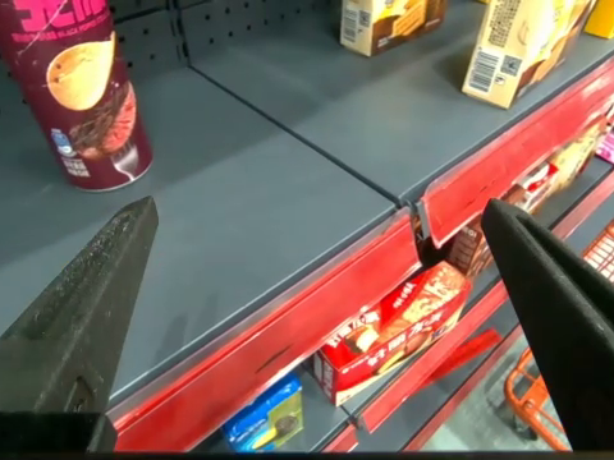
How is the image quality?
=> Well lit but slightly soft and blurry.
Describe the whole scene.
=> A two-fingered black gripper is held over dark grey shelving with red front edges. A dark maroon canister and some yellowish boxes stand on the upper shelf, while red and blue packages sit lower down. Part of an orange wire cart is visible on the floor at the right.
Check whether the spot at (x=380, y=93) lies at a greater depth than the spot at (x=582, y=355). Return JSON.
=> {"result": true}
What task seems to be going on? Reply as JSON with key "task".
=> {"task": "picking or placing packaged goods on store shelves"}
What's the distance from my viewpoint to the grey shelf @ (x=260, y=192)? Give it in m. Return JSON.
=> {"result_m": 0.284}
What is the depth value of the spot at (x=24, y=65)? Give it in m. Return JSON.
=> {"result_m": 0.230}
